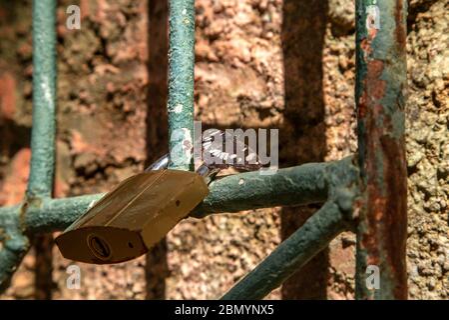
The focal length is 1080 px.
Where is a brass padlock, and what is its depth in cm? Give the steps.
Pixel: (137, 212)
Edges: (65, 256), (244, 146)
Apparent size = sqrt((244 - 65)**2 + (256 - 146)**2) = 210 px
Actual size ~ 8.6 cm
Distance from the camera = focal length * actual size / apparent size = 1080 * 8.6 / 210 = 44.2 cm
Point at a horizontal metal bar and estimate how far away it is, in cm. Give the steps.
Pixel: (219, 194)
Edges: (0, 209), (347, 170)
Apparent size = sqrt((347 - 0)**2 + (209 - 170)**2) = 349 px
Actual size ~ 14.8 cm
Distance from the camera = focal length * actual size / apparent size = 1080 * 14.8 / 349 = 45.8 cm
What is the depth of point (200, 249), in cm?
59.7
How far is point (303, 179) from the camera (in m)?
0.441
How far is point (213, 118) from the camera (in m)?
0.595
